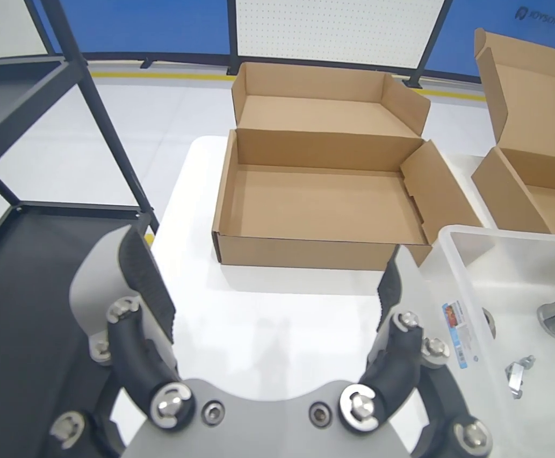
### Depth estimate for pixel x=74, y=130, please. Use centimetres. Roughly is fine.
135 centimetres.

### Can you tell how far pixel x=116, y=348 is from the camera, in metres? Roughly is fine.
0.07 metres.

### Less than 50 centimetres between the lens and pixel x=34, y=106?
Yes.

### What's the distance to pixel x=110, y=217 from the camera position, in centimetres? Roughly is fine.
57 centimetres.

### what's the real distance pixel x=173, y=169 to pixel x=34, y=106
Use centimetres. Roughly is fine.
97 centimetres.

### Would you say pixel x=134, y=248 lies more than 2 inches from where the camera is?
Yes.

